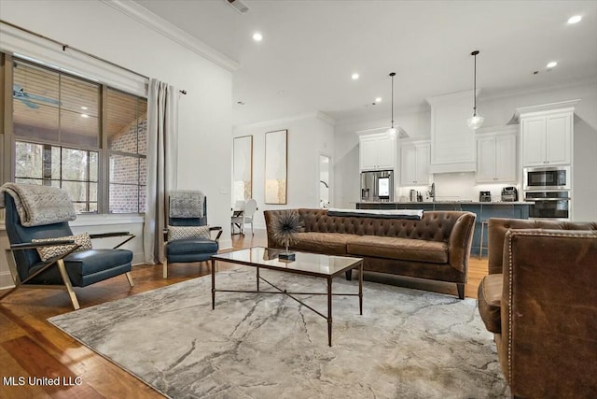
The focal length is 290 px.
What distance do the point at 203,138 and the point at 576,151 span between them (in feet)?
24.4

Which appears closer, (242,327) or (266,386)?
(266,386)

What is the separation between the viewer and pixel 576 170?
5.89 m

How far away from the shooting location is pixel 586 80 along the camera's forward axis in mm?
5875

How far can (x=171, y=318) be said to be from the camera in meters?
2.21

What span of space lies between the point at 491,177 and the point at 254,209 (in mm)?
5805

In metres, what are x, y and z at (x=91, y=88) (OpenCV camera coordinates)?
(-2.70, -1.45, 3.73)

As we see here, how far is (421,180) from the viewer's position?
740cm

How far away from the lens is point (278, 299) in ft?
8.53

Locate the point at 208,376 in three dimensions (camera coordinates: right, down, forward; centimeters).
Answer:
(-47, 92, 148)

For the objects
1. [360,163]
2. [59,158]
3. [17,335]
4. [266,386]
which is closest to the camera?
[266,386]

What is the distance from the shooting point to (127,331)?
1979 millimetres

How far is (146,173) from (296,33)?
3070mm

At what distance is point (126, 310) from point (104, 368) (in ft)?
2.89

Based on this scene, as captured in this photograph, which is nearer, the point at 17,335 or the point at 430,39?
the point at 17,335

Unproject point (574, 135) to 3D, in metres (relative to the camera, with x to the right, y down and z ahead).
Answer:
(5.70, -1.33, 5.89)

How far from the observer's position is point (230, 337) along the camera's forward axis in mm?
1896

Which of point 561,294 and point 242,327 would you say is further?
point 242,327

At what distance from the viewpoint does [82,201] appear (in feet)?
12.0

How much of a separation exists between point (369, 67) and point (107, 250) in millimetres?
5211

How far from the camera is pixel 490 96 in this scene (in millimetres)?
6707

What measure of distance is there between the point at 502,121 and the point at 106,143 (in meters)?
7.89

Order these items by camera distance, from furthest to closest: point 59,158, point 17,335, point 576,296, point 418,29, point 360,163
point 360,163
point 418,29
point 59,158
point 17,335
point 576,296
